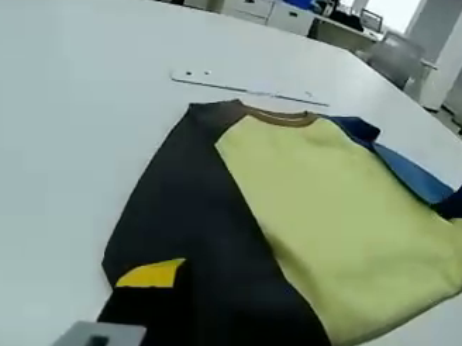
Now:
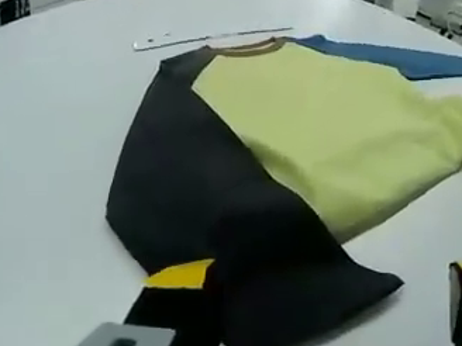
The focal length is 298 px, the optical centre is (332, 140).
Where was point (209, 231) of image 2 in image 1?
[209, 313]
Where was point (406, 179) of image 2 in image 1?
[408, 299]
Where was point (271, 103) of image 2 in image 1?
[293, 188]
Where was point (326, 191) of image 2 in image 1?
[331, 301]
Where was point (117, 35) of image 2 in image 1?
[155, 53]
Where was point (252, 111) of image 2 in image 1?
[274, 193]
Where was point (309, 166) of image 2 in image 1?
[321, 273]
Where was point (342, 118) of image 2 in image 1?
[360, 223]
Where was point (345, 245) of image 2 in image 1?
out of view
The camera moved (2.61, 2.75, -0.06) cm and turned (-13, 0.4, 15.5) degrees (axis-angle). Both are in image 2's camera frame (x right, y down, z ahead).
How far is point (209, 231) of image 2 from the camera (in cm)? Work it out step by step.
In image 1: (209, 313)
Lens distortion: too large to triangulate
Depth by eye: about 15.8 cm
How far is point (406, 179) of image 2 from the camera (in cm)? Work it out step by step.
In image 1: (408, 299)
Lens distortion: too large to triangulate
Depth by eye: about 23.5 cm
